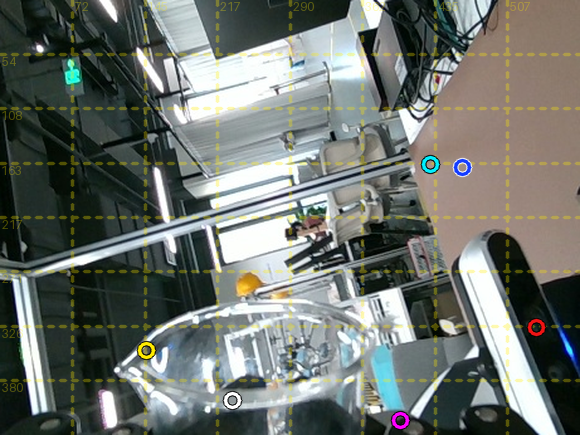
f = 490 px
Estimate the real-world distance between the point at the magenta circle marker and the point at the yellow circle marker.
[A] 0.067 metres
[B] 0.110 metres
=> A
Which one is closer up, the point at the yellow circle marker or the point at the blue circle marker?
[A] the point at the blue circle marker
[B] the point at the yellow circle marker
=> B
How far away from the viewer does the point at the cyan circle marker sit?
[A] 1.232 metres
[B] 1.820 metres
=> A
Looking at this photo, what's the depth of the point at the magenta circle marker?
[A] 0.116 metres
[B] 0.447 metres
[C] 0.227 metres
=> A
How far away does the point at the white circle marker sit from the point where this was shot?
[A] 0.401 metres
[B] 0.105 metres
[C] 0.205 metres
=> B
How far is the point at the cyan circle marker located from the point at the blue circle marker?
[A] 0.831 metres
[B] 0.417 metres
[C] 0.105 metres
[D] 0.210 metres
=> D
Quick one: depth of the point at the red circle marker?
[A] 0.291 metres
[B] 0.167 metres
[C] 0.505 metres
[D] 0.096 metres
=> B
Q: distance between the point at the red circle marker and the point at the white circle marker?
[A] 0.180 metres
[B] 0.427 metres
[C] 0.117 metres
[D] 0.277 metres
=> C
